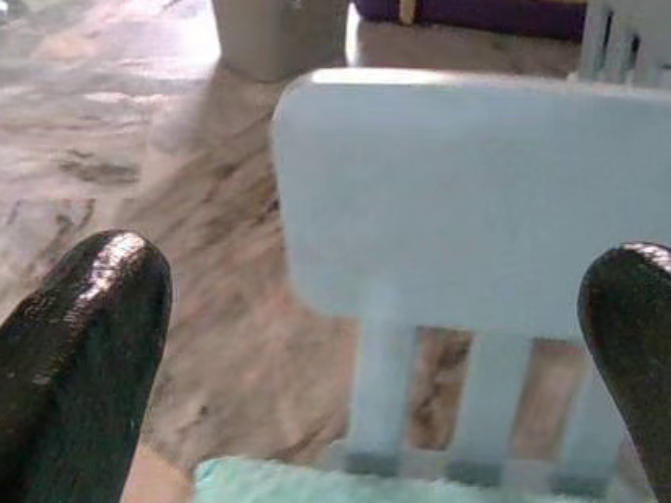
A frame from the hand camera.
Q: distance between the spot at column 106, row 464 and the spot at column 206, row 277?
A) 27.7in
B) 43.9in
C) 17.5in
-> B
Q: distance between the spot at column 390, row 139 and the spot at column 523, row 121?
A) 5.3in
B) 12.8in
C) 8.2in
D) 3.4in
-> D
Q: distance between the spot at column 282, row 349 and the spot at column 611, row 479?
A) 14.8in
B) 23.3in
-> B
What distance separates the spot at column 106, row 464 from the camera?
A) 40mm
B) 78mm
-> B
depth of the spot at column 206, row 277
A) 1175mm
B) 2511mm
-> A
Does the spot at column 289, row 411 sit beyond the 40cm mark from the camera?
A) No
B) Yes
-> B
